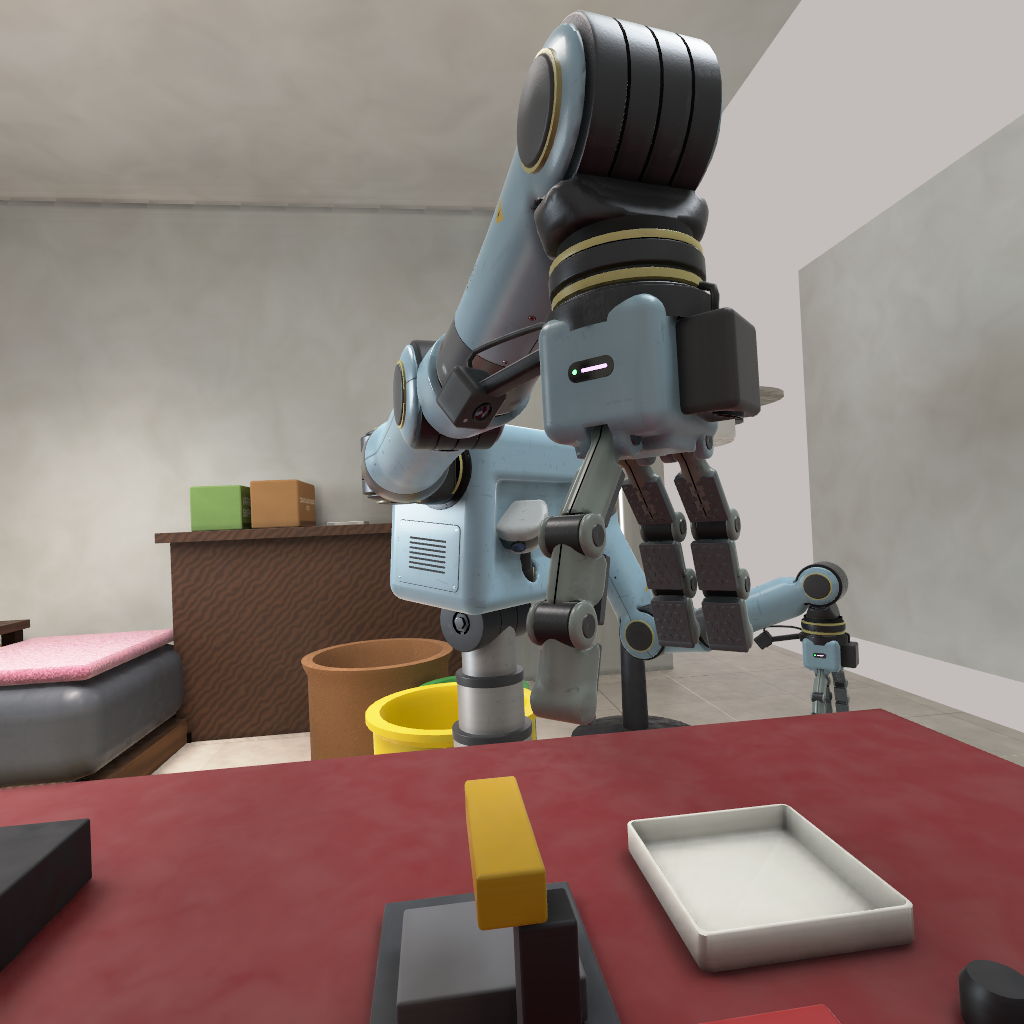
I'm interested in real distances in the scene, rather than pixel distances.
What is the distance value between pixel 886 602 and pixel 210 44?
16.754 ft

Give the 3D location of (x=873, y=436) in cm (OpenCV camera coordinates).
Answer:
(266.3, -55.6, 448.5)

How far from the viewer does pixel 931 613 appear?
13.212ft

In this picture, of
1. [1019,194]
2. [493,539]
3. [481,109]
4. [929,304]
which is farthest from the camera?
[929,304]

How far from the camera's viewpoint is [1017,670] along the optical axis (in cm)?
344.4

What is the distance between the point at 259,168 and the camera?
11.089 ft

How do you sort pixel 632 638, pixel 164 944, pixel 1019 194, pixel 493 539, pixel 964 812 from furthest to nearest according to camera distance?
pixel 1019 194, pixel 632 638, pixel 493 539, pixel 964 812, pixel 164 944

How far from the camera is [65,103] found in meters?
2.812

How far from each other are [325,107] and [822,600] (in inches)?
124.93

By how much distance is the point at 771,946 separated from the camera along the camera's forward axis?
0.335 meters

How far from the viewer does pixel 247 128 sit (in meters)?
3.041

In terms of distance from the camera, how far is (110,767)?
243.2cm

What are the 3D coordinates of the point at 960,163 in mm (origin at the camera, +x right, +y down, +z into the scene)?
(2703, -2101, 3670)

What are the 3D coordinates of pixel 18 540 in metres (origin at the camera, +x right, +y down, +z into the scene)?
(-2.879, 0.166, 3.552)

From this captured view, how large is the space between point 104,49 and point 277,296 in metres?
1.400

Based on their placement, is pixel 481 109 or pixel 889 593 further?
pixel 889 593

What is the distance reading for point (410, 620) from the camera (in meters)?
3.190

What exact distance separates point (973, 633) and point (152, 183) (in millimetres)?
5536

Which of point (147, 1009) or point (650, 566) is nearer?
point (650, 566)

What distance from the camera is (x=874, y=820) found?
48.5cm

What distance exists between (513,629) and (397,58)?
2712 mm

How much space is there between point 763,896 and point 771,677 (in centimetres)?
373.1

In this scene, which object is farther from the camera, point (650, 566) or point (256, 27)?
point (256, 27)
